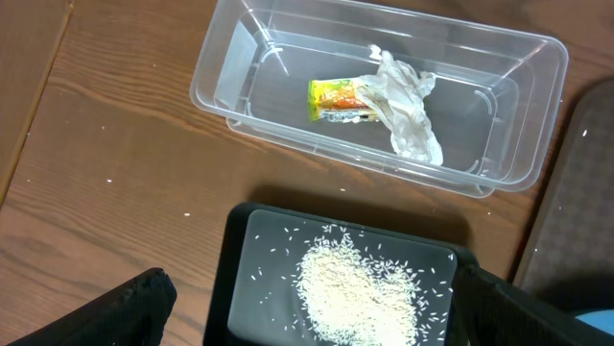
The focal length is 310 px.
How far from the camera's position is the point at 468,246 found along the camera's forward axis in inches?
13.52

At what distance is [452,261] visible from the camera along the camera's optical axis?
1.121 ft

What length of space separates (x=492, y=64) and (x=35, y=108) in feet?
2.09

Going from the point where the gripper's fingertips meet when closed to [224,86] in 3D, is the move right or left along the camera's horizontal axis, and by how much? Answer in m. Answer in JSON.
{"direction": "left", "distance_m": 0.095}

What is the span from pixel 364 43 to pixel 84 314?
378 mm

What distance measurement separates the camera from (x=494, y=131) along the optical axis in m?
0.35

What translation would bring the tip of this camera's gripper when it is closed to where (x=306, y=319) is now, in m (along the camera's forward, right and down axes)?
(0.269, -0.002, 0.137)

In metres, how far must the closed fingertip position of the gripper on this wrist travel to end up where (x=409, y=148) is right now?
0.26

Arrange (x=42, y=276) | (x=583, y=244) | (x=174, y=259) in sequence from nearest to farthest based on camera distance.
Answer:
1. (x=583, y=244)
2. (x=174, y=259)
3. (x=42, y=276)

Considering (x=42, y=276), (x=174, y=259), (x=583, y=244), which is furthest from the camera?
(x=42, y=276)

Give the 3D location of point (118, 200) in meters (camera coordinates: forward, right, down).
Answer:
(0.434, -0.268, 0.037)

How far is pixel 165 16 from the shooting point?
0.45 m

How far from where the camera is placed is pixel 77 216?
1.460 ft

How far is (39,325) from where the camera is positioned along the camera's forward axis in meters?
0.44

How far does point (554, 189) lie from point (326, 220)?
24.9 cm

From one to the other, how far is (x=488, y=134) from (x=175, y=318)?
17.54 inches

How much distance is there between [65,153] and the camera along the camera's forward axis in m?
0.46

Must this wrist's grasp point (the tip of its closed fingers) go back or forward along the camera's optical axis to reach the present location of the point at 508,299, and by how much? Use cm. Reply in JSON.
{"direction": "back", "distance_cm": 2.5}

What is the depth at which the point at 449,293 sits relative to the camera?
33.9 cm

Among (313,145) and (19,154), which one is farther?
(19,154)

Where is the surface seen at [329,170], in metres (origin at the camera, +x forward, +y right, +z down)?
(0.382, 0.025, -0.004)

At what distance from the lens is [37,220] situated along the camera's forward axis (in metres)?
0.46

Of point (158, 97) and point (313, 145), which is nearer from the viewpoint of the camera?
point (313, 145)

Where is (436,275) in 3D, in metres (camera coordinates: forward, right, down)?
(0.343, 0.141, 0.112)

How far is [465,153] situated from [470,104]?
0.06m

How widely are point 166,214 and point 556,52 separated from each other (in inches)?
17.88

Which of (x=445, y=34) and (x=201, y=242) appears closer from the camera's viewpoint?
(x=445, y=34)
